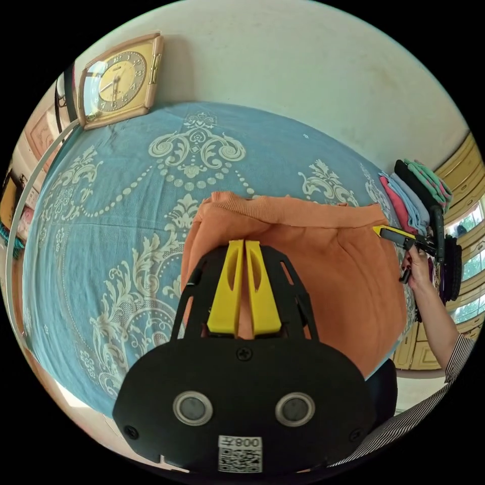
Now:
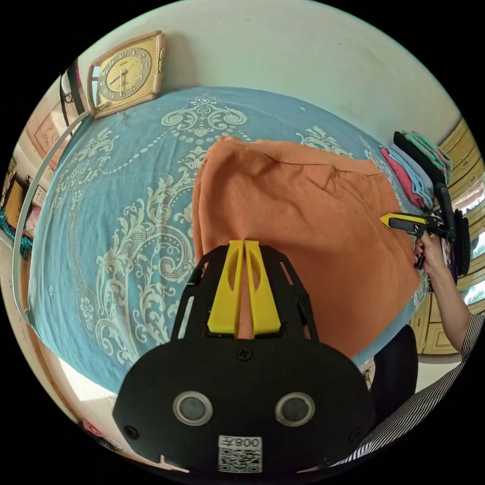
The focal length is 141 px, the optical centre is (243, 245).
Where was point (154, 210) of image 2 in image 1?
[141, 279]
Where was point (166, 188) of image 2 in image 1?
[152, 252]
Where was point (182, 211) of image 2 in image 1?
[171, 284]
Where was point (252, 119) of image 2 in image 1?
[251, 154]
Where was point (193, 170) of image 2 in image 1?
[181, 230]
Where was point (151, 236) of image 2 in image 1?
[141, 309]
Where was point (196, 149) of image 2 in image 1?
[185, 198]
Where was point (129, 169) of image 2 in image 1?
[111, 217]
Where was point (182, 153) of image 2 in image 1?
[169, 202]
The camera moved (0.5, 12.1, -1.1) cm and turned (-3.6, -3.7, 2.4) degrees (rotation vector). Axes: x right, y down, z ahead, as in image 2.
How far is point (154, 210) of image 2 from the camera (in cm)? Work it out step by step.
Match in image 1: (141, 279)
Lens distortion: too large to triangulate
Depth ≈ 23.5 cm
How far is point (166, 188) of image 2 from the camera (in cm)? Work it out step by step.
Match in image 1: (152, 252)
Lens distortion: too large to triangulate
Depth ≈ 25.0 cm
